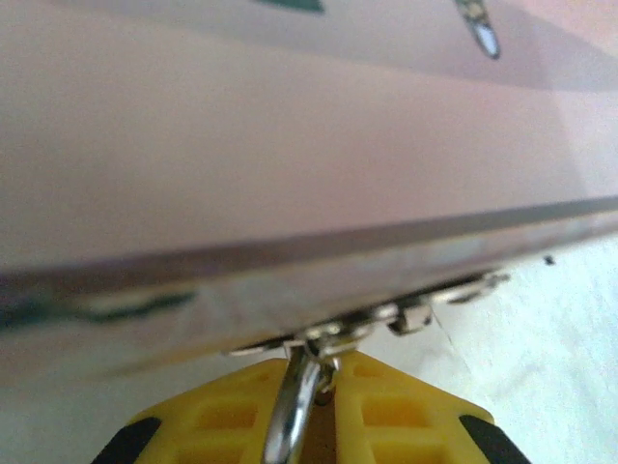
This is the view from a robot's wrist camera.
**Which is nearer in depth, point 238,420 or point 564,271?**
point 238,420

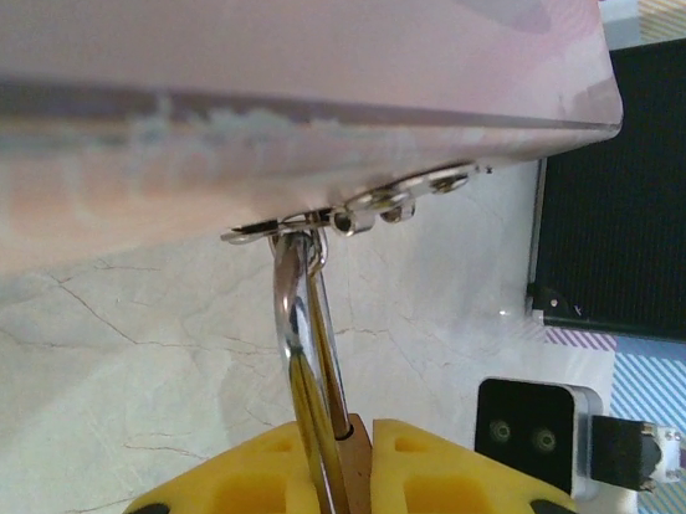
**Which is nearer in depth, point 680,230 or point 36,499?**
point 36,499

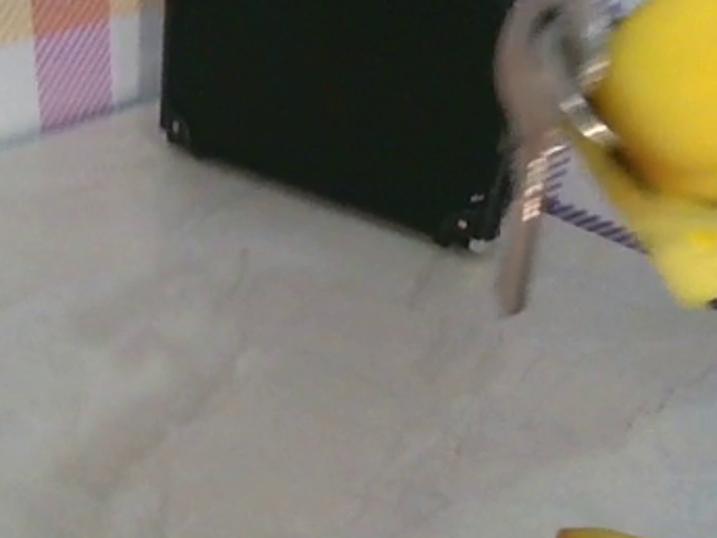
**Which is nearer in depth, point 415,67 or point 513,428?**
point 513,428

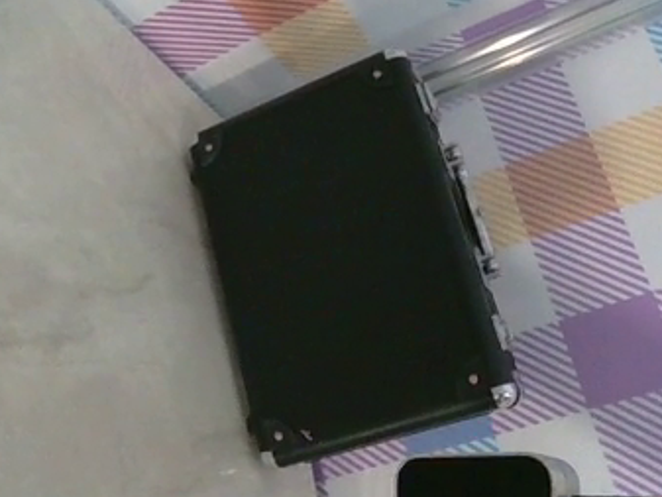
**Which is nearer in depth, point 57,358 or point 629,211?**
point 57,358

